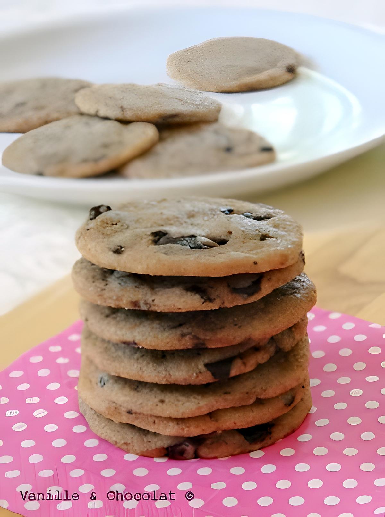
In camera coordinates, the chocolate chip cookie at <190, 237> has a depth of 11.8 in.
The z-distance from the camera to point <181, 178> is 8.8 in.
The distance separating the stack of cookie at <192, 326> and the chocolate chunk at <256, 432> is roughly 1.7 in.
